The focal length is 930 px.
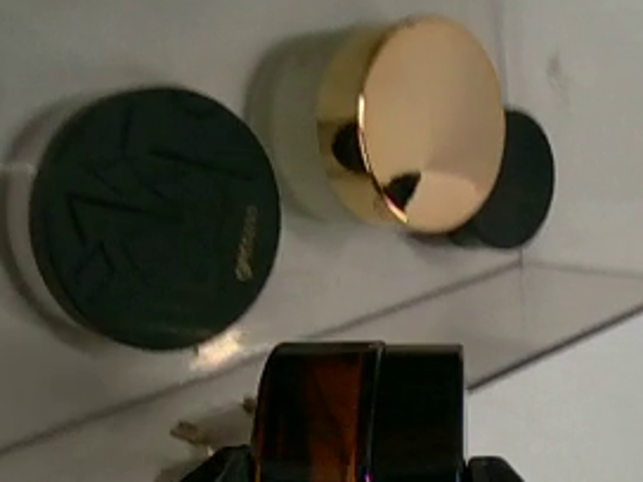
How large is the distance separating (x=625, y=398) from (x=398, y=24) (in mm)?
228

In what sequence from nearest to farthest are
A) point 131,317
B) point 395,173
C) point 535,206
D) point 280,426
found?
point 280,426 < point 131,317 < point 395,173 < point 535,206

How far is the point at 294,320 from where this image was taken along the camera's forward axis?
11.07 inches

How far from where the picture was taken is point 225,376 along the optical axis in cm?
26.5

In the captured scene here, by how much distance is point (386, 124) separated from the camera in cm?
23.6

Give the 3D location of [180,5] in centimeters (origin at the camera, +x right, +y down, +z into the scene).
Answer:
(-3.6, -6.1, 25.7)

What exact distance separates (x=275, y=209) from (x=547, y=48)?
0.487 ft

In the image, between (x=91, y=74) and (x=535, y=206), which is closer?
(x=91, y=74)

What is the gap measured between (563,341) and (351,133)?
0.083 meters

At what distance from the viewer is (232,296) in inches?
9.08

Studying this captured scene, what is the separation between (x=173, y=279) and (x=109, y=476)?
6.1 centimetres

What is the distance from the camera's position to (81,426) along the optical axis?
0.238 m

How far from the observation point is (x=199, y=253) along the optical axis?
22.4 cm

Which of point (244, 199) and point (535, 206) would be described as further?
point (535, 206)

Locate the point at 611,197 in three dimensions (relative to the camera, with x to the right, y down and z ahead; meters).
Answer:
(0.100, -0.015, 0.318)

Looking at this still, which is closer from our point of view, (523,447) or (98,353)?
(98,353)

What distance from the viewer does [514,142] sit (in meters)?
0.289

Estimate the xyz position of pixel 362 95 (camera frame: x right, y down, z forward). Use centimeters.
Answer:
(1.1, -3.5, 23.2)

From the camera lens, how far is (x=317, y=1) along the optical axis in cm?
28.6

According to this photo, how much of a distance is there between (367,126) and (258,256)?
0.042 m

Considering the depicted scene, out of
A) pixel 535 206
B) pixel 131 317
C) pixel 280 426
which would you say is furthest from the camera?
pixel 535 206

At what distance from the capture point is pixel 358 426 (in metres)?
0.135

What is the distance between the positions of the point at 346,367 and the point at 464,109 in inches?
5.02
